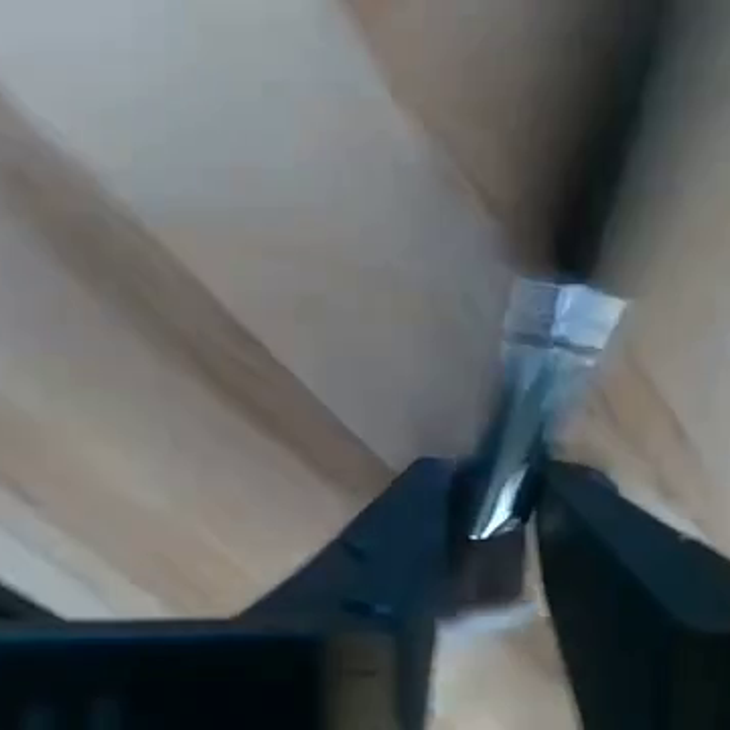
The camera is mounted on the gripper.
Determine whether the shiny stretch at pixel (499, 465) is within 0.01 m of the end-effector fingertips. Yes or no? No.
